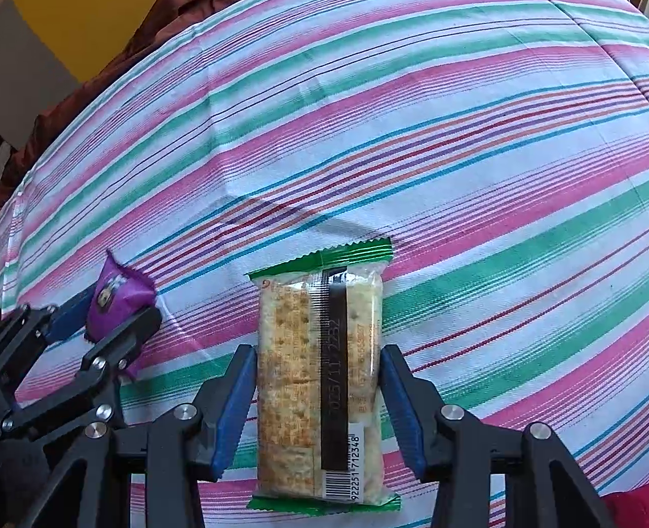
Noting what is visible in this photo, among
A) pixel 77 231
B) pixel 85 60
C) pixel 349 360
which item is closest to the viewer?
pixel 349 360

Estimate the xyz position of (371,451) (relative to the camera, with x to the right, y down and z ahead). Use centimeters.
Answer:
(1.8, 7.0, 10.1)

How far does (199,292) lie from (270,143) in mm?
108

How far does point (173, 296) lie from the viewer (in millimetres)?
186

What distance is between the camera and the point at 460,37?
0.605 ft

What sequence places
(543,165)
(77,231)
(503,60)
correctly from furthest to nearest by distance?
(77,231), (503,60), (543,165)

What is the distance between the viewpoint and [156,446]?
0.06 m

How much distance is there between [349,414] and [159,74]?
37.2 centimetres

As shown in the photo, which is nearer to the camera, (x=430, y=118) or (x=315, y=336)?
(x=315, y=336)

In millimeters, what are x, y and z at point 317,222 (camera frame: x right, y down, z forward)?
(-4, -23, 172)

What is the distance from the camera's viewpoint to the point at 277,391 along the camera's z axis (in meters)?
0.11

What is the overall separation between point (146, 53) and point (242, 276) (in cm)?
39.2

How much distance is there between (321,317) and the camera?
118mm

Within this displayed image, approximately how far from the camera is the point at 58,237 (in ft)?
0.82

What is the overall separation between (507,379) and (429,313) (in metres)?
0.05

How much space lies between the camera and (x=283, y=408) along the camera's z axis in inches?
4.28

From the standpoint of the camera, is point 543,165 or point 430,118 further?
point 430,118

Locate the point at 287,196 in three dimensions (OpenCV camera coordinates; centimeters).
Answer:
(-2.2, -4.0, 18.2)

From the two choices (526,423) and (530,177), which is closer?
(526,423)

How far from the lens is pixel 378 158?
17.4cm

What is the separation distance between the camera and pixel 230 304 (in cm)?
17.3

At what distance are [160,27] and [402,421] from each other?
580 mm

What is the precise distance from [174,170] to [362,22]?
0.673ft
